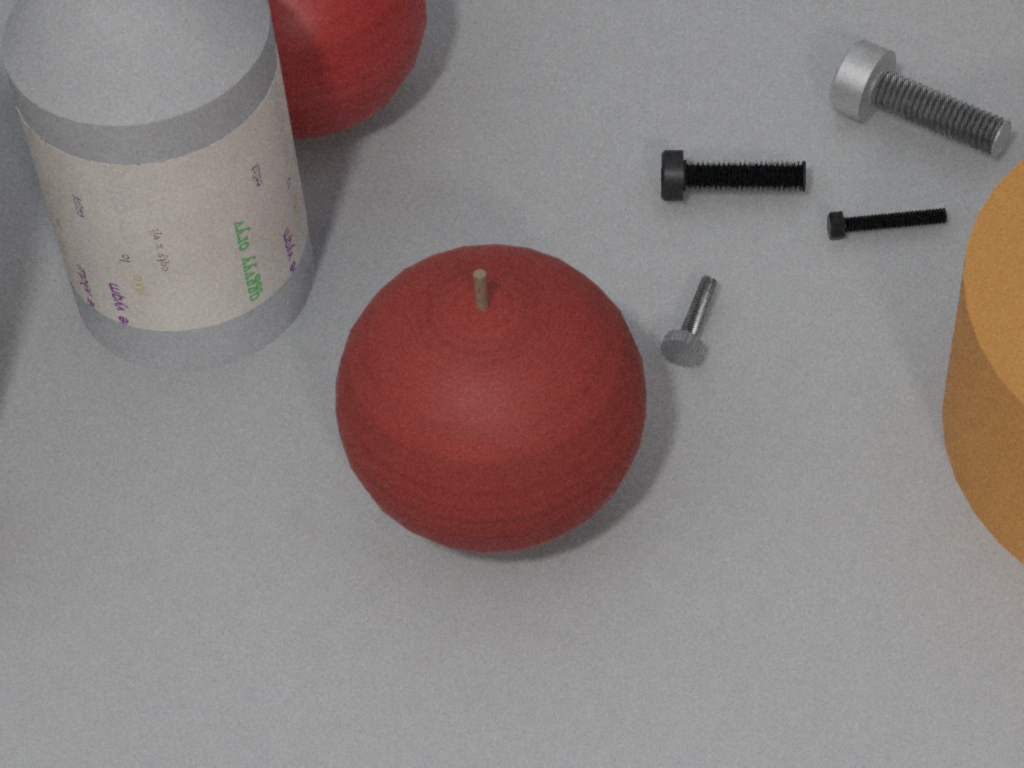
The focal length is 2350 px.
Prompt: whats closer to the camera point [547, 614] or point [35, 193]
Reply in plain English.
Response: Of point [35, 193] and point [547, 614], the one nearer the lens is point [547, 614].

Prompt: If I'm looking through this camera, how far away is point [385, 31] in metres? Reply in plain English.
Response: The estimated depth of point [385, 31] from the camera is 0.560 meters.

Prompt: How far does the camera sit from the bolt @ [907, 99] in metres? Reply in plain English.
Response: Seen from the camera, the bolt @ [907, 99] lies at a depth of 0.576 meters.

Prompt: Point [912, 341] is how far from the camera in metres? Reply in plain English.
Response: In this image, the depth of point [912, 341] is roughly 0.545 meters.

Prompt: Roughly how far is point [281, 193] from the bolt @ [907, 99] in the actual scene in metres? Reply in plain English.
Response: The actual distance between point [281, 193] and the bolt @ [907, 99] is close to 0.158 meters.

